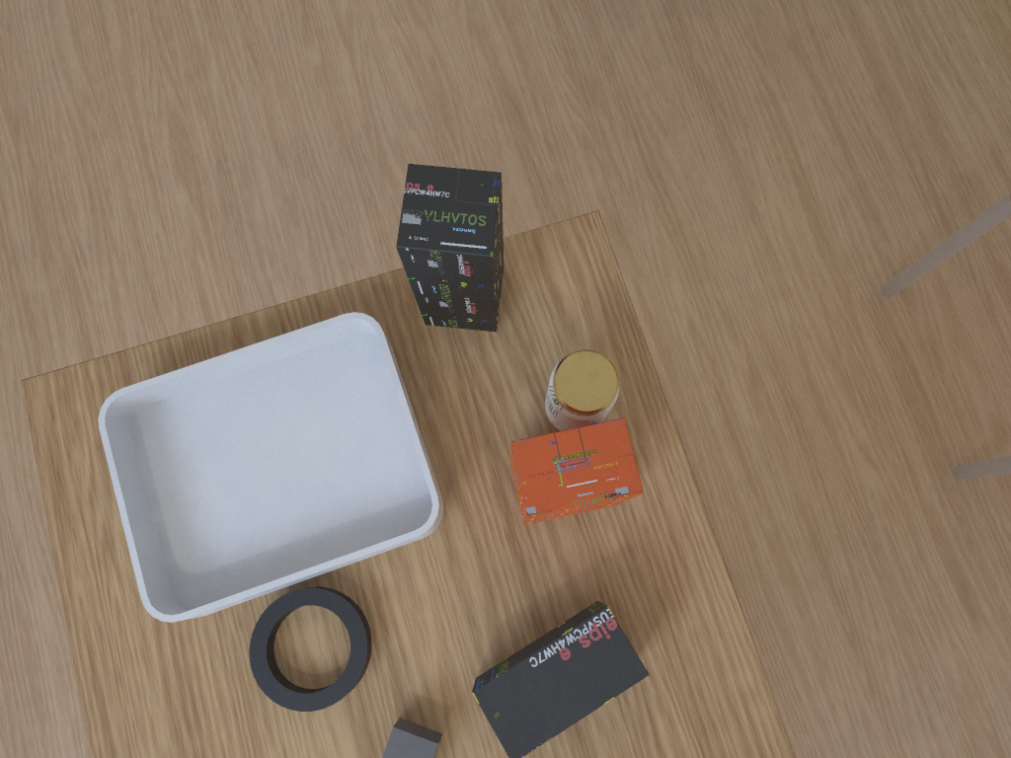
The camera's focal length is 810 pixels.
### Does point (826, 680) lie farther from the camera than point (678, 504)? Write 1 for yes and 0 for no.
1

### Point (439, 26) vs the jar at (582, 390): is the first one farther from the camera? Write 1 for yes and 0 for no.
1

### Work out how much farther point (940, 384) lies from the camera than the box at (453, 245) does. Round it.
Around 97 cm deeper.

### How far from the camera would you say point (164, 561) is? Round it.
Maybe 77 cm.

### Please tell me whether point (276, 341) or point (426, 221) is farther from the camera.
point (276, 341)

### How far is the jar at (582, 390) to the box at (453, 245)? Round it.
My estimate is 17 cm.

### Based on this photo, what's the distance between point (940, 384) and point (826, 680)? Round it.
Somewhere around 61 cm.

